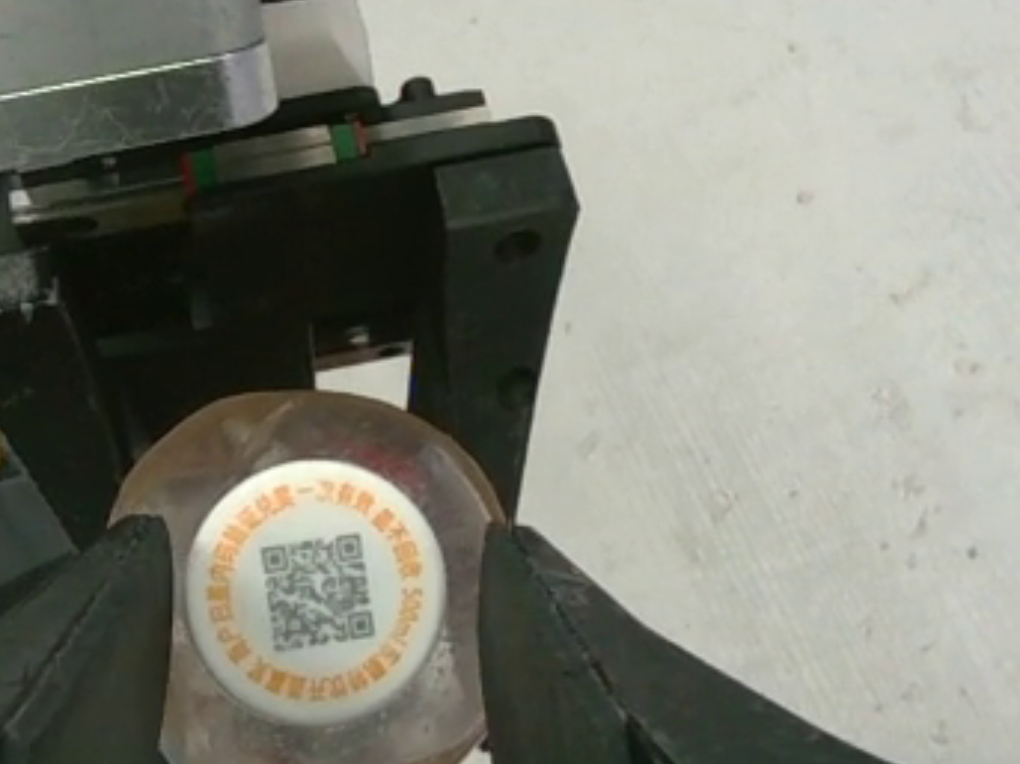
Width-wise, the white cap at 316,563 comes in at 29 mm.
